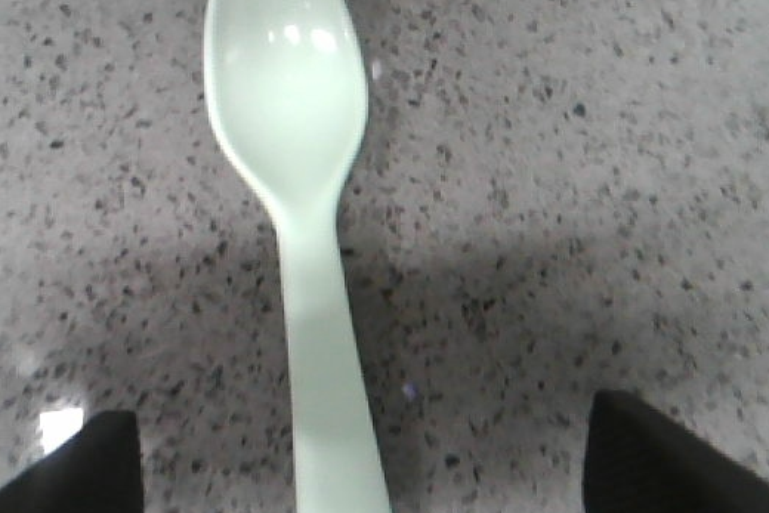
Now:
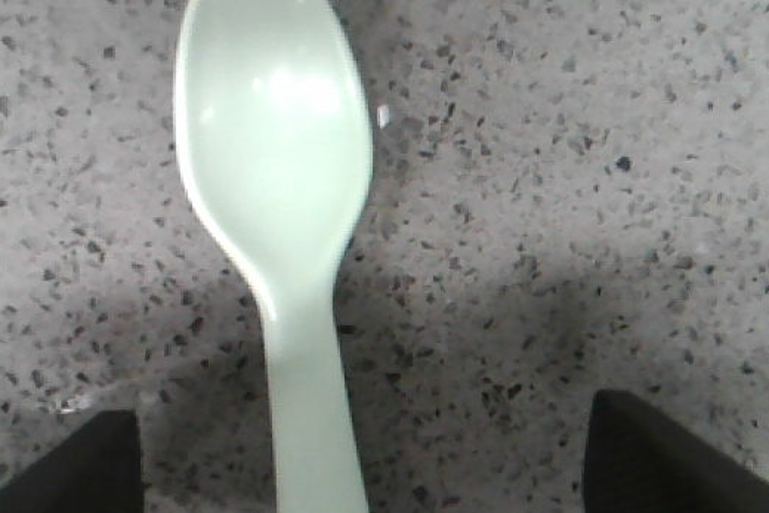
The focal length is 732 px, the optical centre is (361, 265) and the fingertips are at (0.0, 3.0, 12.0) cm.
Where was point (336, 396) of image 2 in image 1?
[340, 312]
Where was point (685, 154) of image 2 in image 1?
[631, 101]
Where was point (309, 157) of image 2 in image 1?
[315, 102]
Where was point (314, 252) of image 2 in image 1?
[320, 183]
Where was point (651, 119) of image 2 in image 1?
[602, 71]
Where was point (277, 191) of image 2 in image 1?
[289, 131]
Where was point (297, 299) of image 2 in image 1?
[307, 223]
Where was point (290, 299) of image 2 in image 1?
[301, 226]
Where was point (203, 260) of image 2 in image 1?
[227, 193]
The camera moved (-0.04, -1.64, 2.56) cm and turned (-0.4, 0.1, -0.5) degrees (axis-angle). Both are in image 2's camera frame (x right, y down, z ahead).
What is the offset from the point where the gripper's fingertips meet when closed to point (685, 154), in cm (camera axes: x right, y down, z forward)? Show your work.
Same point in image 1: (631, 101)
Lens distortion: small
Without the rotation = (631, 101) rotated by (0.4, -0.1, 0.5) degrees = (631, 98)
Disparity in y = 98 - 154 = -56 px
Pixels from centre = 98 - 265 = -167 px
Depth = (focal length * move down - pixels from centre * move ahead) / disparity = (732 * (-1.64) - (-167) * 2.56) / (-56) = (-1200.48 - (-427.52)) / (-56) = -772.96 / (-56) = 13.8 cm
Right of the camera = (x - centre x) * depth / focal length = (685 - 361) * 13.8 / 732 = 6.1 cm
Down from the camera = (y - centre y) * depth / focal length = (154 - 265) * 13.8 / 732 = -2.1 cm
Offset = (right, down, depth) - fingertips = (6.1, -2.1, 13.8) - (0.0, 3.0, 12.0) = (6.1, -5.1, 1.8) cm
Between the fingers? no
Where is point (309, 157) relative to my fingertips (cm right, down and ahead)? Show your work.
Same point in image 1: (315, 102)
Lens distortion: small
Without the rotation = (315, 102) rotated by (0.4, -0.1, 0.5) degrees = (315, 96)
Disparity in y = 96 - 157 = -61 px
Pixels from centre = 96 - 265 = -169 px
Depth = (focal length * move down - pixels from centre * move ahead) / disparity = (732 * (-1.64) - (-169) * 2.56) / (-61) = (-1200.48 - (-432.64)) / (-61) = -767.84 / (-61) = 12.6 cm
Right of the camera = (x - centre x) * depth / focal length = (309 - 361) * 12.6 / 732 = -0.9 cm
Down from the camera = (y - centre y) * depth / focal length = (157 - 265) * 12.6 / 732 = -1.9 cm
Offset = (right, down, depth) - fingertips = (-0.9, -1.9, 12.6) - (0.0, 3.0, 12.0) = (-0.9, -4.9, 0.6) cm
Between the fingers? no
